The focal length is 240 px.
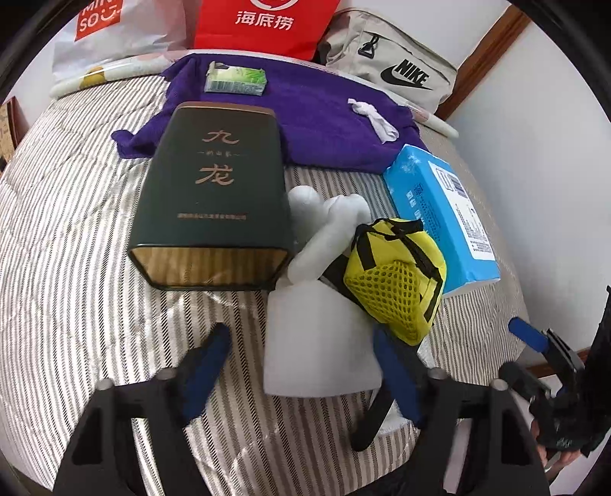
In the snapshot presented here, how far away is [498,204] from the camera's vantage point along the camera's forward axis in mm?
476

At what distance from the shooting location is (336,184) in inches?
8.82

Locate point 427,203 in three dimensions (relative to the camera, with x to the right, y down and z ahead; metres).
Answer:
(0.118, -0.058, 0.193)

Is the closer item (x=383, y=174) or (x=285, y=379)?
(x=285, y=379)

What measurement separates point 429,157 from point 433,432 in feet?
0.843

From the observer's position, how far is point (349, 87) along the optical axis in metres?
0.302

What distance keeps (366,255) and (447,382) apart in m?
0.079

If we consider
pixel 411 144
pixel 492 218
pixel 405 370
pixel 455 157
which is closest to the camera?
pixel 405 370

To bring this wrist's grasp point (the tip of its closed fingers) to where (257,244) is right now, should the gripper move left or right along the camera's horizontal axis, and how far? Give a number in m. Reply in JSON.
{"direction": "left", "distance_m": 0.019}

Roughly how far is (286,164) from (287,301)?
0.148m

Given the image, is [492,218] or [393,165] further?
[492,218]

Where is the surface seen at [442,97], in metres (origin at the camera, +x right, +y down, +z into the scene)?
(0.337, -0.403, 0.380)

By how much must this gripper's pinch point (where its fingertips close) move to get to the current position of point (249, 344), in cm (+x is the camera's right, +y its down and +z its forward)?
(-3.3, 1.5, 1.0)

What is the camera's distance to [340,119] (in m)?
0.275

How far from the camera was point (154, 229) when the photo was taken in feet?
0.279

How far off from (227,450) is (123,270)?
0.447 ft

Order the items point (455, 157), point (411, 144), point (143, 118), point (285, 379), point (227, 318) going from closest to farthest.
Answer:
point (285, 379)
point (227, 318)
point (143, 118)
point (411, 144)
point (455, 157)

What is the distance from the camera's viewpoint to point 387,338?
9.8cm

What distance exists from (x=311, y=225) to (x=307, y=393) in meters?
0.089

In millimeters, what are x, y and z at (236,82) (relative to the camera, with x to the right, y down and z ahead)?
(-79, -219, 210)

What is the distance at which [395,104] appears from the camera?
306 mm

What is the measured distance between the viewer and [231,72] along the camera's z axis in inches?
8.05

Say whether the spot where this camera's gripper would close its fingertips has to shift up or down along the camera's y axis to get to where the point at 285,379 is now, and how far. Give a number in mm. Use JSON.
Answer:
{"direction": "down", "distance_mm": 24}

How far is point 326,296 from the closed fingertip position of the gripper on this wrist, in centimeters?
2.6

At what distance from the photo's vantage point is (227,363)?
131 millimetres

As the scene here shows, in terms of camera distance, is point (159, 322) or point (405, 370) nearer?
point (405, 370)

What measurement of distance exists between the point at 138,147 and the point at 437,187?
27.3 cm
